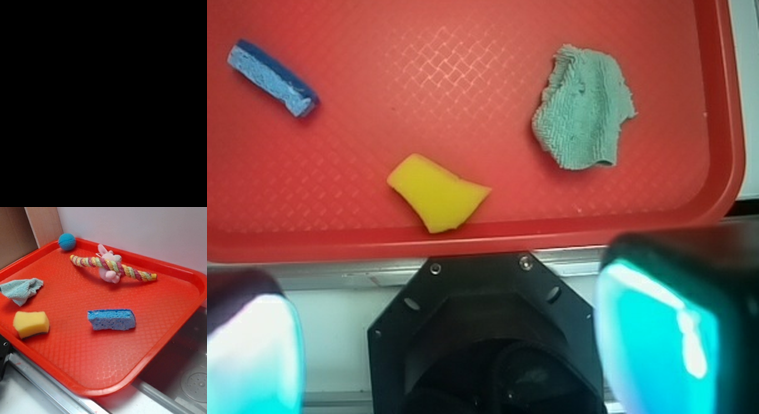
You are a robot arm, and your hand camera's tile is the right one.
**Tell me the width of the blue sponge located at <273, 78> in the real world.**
2.1 cm

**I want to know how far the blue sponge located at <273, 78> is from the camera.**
26.7 cm

